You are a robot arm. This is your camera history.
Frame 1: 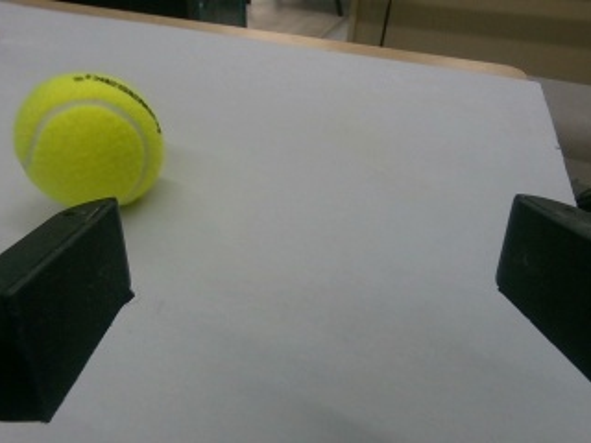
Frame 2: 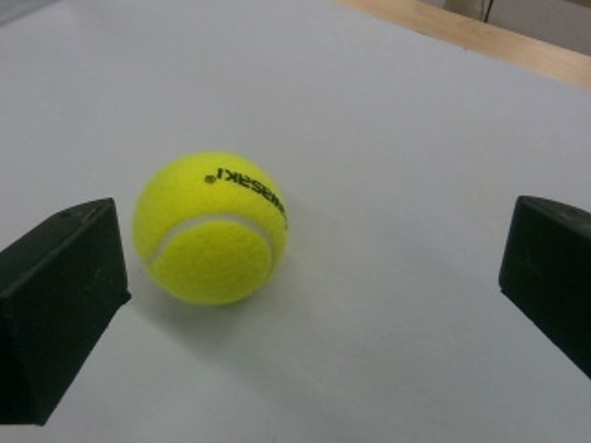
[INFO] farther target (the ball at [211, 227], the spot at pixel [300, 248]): spot at pixel [300, 248]
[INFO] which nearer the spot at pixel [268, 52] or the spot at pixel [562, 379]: spot at pixel [562, 379]
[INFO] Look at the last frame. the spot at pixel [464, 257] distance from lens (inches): 8.5
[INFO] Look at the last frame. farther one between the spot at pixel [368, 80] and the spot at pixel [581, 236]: spot at pixel [368, 80]
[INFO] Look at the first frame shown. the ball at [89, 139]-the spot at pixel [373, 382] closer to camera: spot at pixel [373, 382]
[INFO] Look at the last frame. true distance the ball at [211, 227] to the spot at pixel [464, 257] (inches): 5.5
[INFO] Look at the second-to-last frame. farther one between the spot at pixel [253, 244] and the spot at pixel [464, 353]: spot at pixel [253, 244]
